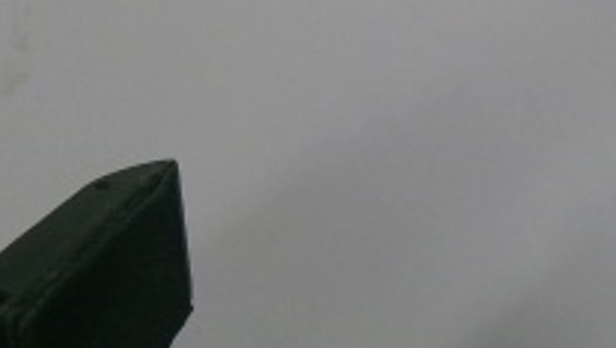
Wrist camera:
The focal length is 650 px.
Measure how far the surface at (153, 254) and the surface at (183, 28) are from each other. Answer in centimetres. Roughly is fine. Roughly 18 cm.
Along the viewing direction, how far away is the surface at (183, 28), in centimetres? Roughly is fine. I'd estimate 25 cm.
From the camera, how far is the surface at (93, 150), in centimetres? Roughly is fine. I'd estimate 23 cm.
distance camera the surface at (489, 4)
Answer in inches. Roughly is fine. The depth is 8 in.
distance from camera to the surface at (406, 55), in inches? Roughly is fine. That's 8 in.
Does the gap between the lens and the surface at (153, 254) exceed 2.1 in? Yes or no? Yes.
